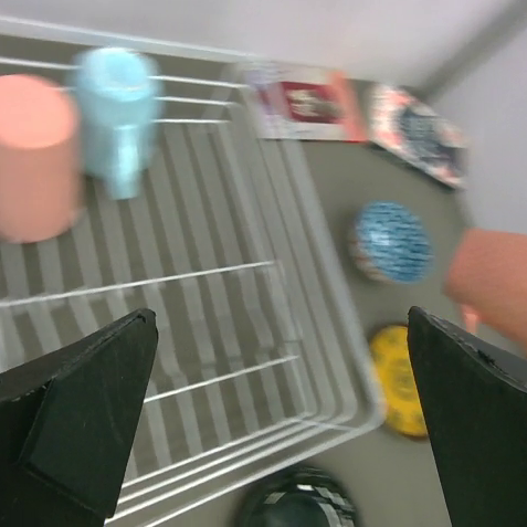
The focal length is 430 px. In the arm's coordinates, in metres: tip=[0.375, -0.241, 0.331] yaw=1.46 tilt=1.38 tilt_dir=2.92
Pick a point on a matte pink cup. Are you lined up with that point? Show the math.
Matte pink cup: pixel (30, 181)
Where the gripper would land if lowered straight down: (113, 418)
Gap right in the image ~ -0.107 m
Gap up in the image ~ 0.146 m
Image right, in the arm's axes = (cos(yaw), sin(yaw)) = (cos(1.46), sin(1.46)) = (0.111, 0.994)
Image up, in the arm's axes = (-sin(yaw), cos(yaw)) = (-0.994, 0.111)
Move = gap right * image right + gap up * image up = -0.107 * (0.111, 0.994) + 0.146 * (-0.994, 0.111) = (-0.157, -0.090) m
New position = tip + move = (0.375, -0.241) + (-0.157, -0.090) = (0.218, -0.331) m
Distance to move = sqrt((-0.157)**2 + (-0.090)**2) = 0.181 m
Lined up (within 0.02 m)? 0.181 >= 0.02, so no
